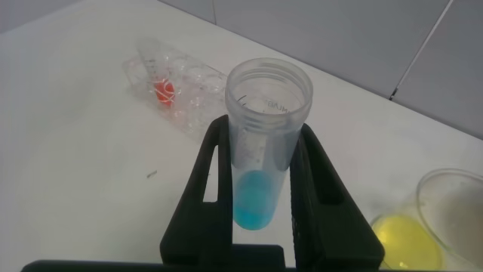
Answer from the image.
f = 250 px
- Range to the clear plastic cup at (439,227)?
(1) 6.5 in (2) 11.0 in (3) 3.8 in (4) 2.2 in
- 2
